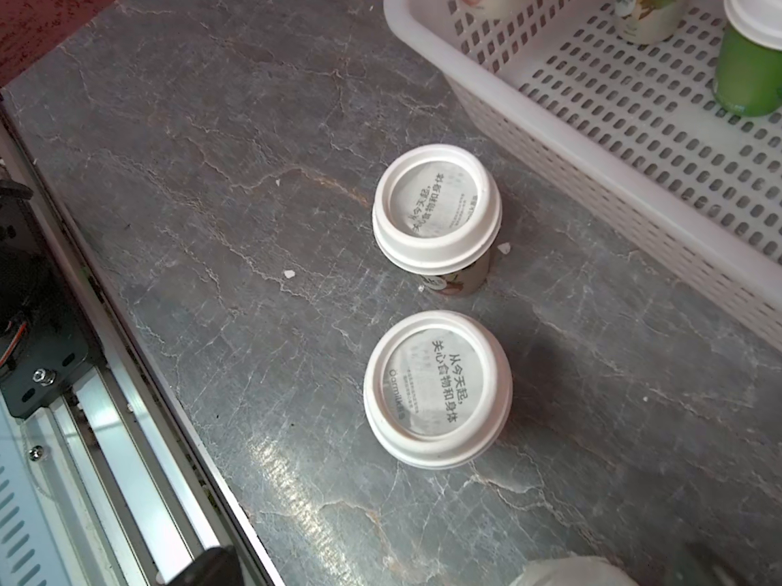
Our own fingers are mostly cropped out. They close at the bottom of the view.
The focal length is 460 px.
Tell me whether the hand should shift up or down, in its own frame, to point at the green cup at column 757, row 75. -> Up
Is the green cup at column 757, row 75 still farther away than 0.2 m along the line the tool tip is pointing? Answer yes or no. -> Yes
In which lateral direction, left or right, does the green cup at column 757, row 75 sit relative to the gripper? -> right
